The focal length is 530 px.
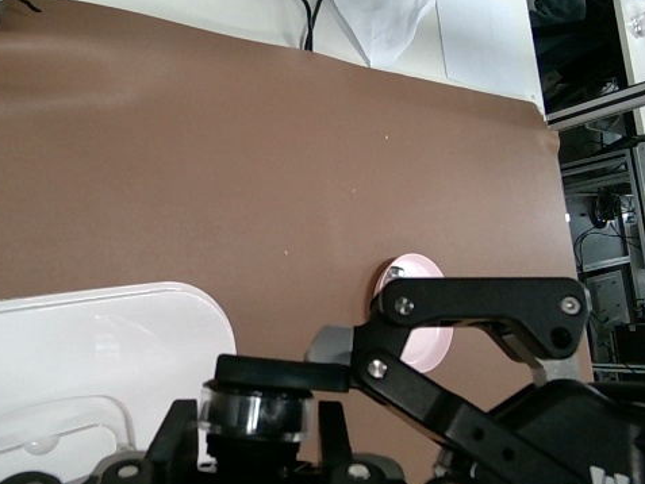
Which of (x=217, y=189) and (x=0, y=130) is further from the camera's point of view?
(x=217, y=189)

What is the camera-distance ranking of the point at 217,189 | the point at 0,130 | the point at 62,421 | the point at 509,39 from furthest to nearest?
the point at 509,39 → the point at 217,189 → the point at 0,130 → the point at 62,421

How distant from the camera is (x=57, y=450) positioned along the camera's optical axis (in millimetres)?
338

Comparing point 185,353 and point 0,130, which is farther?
point 0,130

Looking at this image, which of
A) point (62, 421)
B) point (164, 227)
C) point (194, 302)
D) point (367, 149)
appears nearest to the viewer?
point (62, 421)

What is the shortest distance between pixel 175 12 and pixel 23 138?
253 mm

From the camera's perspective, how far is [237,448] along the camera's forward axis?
0.461ft

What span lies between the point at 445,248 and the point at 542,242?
1.137 ft

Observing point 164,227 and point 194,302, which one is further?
point 164,227

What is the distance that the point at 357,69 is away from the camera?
82.8 cm

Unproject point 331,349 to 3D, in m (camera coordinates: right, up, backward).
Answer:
(0.003, -0.035, -0.172)

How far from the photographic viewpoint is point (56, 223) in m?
0.497

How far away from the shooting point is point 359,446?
0.725 m

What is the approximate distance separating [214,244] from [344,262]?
0.691 feet

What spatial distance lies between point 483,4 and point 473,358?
0.745m

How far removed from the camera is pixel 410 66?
93.1 cm

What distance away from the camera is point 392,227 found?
32.69 inches

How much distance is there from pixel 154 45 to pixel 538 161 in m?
0.894

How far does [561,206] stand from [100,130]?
1.044 m

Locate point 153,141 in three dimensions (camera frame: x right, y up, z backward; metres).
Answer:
(-0.190, 0.113, -0.579)

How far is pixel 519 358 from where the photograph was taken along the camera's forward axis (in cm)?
19.2

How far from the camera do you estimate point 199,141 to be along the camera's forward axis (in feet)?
2.029

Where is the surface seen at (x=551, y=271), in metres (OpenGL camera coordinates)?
(0.490, -0.063, -1.157)
